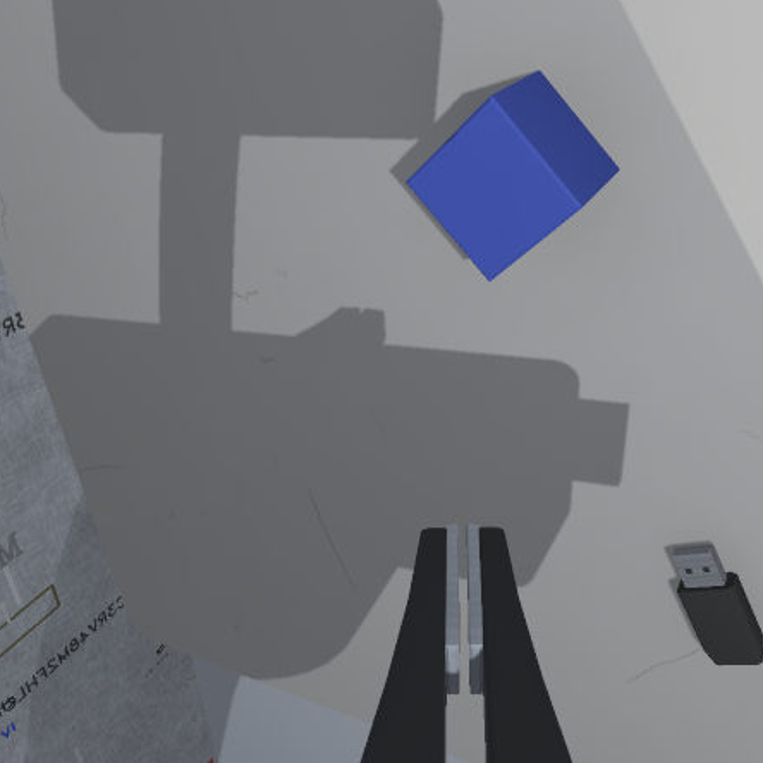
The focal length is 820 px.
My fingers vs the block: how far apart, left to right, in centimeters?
Right 1.2 cm.
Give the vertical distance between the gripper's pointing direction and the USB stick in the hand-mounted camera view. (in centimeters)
Down 10.9 cm.
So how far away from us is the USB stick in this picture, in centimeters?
24.3 cm.
